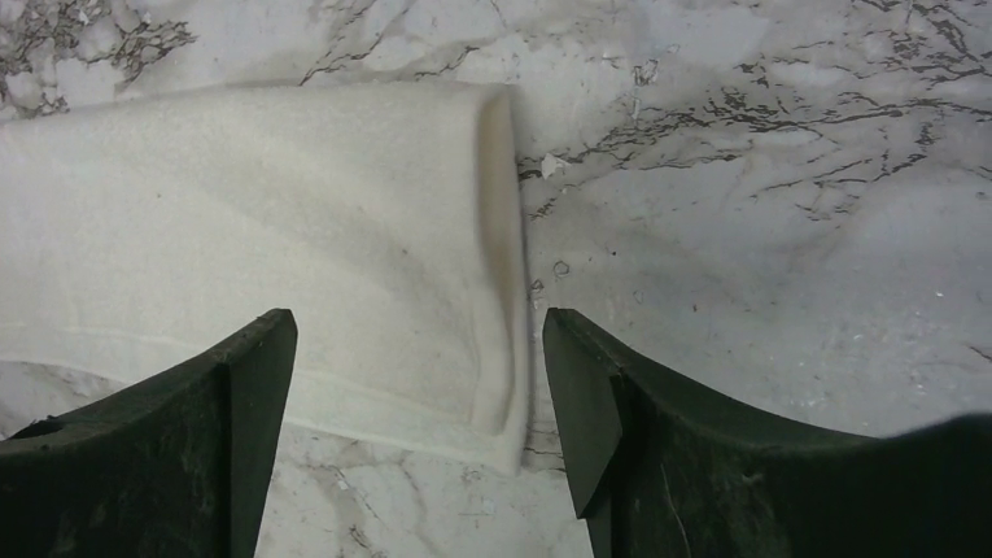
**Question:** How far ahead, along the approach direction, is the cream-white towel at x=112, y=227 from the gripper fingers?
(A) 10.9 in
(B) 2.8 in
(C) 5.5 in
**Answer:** C

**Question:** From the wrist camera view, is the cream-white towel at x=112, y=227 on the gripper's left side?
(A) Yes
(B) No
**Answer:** A

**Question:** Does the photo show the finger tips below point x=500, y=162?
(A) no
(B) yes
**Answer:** B

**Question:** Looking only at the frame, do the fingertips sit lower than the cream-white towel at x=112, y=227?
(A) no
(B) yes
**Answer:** B

